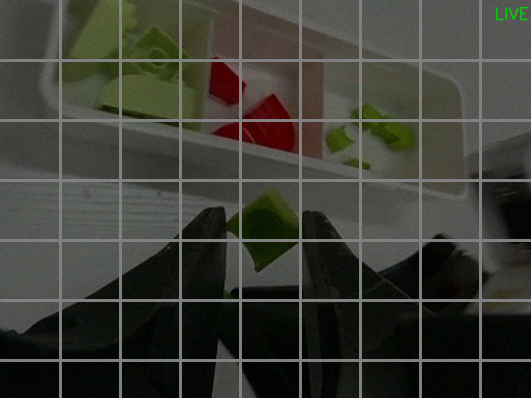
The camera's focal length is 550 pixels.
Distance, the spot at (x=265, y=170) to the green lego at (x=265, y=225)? ~21.2 centimeters.
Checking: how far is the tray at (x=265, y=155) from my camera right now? ~31.0 centimeters.
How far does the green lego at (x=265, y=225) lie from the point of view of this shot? ~15.2 centimeters.
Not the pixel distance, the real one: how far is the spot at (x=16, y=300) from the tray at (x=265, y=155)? ~15.0 centimeters.
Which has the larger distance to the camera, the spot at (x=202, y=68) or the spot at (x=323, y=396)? The spot at (x=202, y=68).
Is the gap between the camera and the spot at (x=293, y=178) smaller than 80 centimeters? Yes.
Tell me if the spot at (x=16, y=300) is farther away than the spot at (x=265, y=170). No.
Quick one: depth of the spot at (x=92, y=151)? ~32.6 centimeters.
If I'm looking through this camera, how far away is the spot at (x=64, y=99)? ~31.8 centimeters.
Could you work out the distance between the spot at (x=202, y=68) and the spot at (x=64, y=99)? ~8.1 centimeters.
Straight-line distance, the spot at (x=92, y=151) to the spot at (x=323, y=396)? ~27.2 centimeters.
